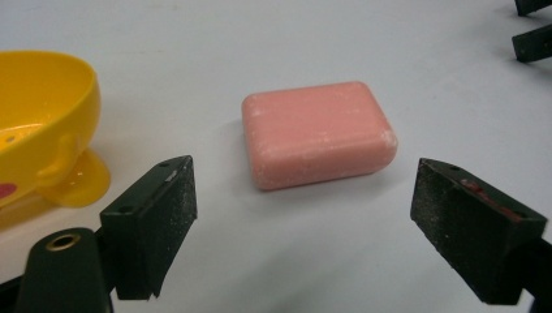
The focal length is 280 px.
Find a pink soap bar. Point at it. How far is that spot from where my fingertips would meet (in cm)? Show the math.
Where the fingertips would meet: at (300, 175), depth: about 11.4 cm
Pink soap bar: at (320, 138), depth: about 13.9 cm
Forward = object depth - fingertip depth = 13.9 - 11.4 = 2.5 cm
Right of the fingertips: about 1.2 cm
Down from the fingertips: about -1.6 cm
Straight-line distance = sqrt(forward^2 + right^2 + down^2) = sqrt(2.5^2 + 1.2^2 + (-1.6)^2) = 3.2 cm
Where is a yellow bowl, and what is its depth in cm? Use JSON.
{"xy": [51, 164], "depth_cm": 11.5}
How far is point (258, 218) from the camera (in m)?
0.146
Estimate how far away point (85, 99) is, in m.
0.117
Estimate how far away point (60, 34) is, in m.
0.239
